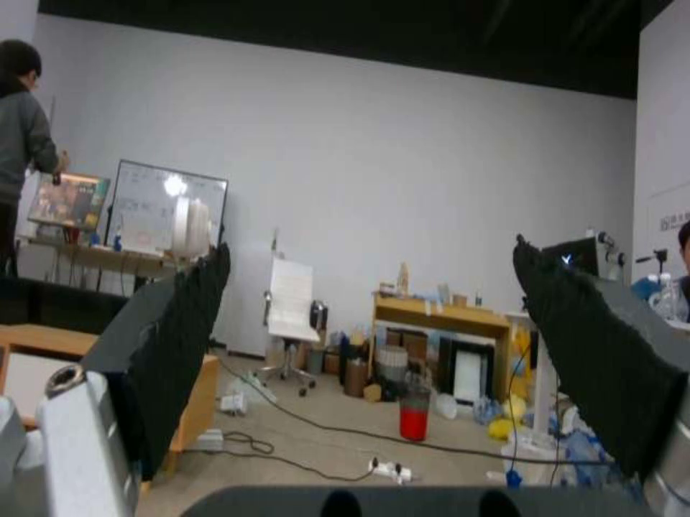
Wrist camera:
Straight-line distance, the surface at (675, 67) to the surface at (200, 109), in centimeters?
About 518.5 cm, straight-line.
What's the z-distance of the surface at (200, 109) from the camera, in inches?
It's roughly 182.7 in from the lens.
